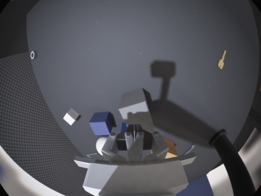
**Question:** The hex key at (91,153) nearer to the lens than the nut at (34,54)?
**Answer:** no

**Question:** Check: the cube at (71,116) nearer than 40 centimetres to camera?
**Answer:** yes

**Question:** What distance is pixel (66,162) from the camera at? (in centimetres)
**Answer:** 49.0 centimetres

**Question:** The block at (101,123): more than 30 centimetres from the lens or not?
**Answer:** no

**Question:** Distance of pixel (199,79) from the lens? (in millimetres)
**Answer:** 172 millimetres

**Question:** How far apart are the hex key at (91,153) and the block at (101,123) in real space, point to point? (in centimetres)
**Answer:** 21.1 centimetres

